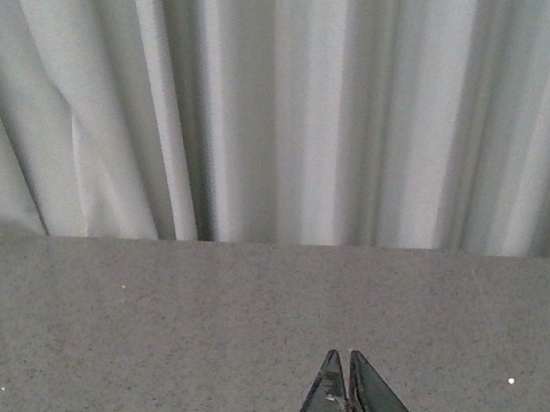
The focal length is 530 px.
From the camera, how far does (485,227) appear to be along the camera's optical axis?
2.342 feet

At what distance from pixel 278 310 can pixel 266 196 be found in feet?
0.63

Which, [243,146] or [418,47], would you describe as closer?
[418,47]

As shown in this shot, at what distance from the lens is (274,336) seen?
0.54 m

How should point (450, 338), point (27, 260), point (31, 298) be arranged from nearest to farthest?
point (450, 338)
point (31, 298)
point (27, 260)

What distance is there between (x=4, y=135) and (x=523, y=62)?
63.8cm

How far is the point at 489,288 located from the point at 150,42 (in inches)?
18.60

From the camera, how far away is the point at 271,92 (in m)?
0.67

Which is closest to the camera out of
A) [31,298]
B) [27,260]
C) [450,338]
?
[450,338]

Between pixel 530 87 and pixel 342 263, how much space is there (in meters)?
0.30

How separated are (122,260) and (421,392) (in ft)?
1.30

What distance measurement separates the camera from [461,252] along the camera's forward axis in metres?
0.69

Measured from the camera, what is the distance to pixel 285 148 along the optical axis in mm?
693

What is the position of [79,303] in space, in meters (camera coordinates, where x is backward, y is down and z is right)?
(-0.594, 0.110, -0.220)

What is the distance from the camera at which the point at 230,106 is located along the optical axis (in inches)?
24.89

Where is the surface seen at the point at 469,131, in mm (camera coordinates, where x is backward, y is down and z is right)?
(-648, -90, 236)

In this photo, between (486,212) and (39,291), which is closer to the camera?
(39,291)

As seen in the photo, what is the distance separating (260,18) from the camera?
0.62 m

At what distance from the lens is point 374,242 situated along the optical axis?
74.9 centimetres

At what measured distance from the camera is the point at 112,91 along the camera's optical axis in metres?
0.64

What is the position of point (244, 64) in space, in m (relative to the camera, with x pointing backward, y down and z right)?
(-0.626, -0.162, -0.034)

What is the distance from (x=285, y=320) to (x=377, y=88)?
30.1cm

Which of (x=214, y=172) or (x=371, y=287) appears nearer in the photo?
(x=371, y=287)
